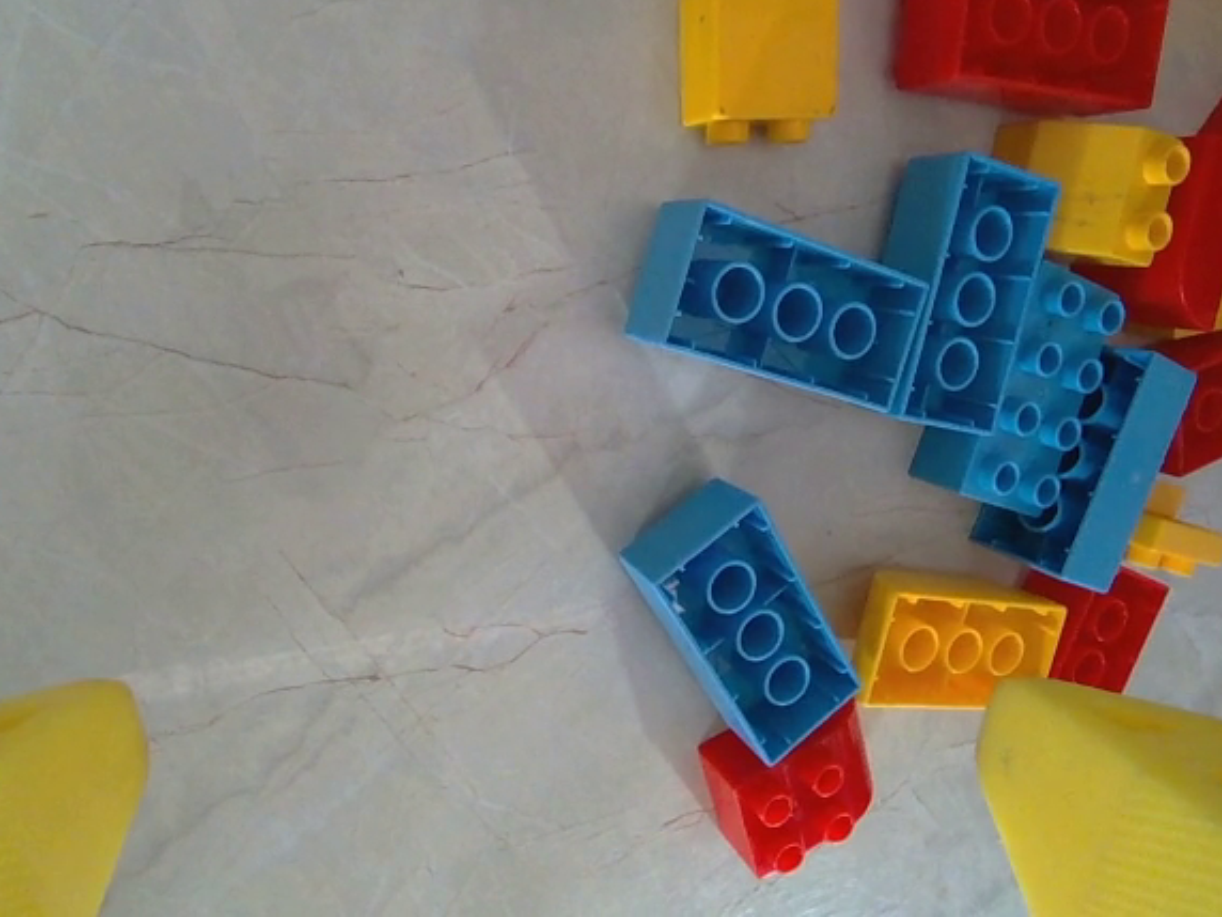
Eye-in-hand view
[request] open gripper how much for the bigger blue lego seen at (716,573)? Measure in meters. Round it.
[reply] 0.03 meters
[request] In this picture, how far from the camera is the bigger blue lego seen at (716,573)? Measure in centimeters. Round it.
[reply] 19 centimeters
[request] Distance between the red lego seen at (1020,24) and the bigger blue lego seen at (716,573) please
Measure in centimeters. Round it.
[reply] 14 centimeters
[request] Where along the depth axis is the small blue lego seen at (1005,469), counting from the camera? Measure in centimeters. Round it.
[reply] 22 centimeters
